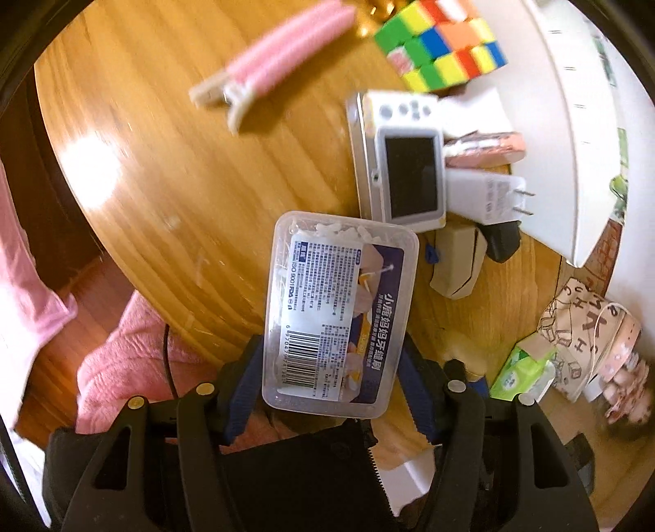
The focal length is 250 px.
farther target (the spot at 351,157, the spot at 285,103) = spot at 351,157
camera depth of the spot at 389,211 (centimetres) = 14
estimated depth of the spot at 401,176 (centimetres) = 13
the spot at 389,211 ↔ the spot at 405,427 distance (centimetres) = 34
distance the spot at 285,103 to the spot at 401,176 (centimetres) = 8
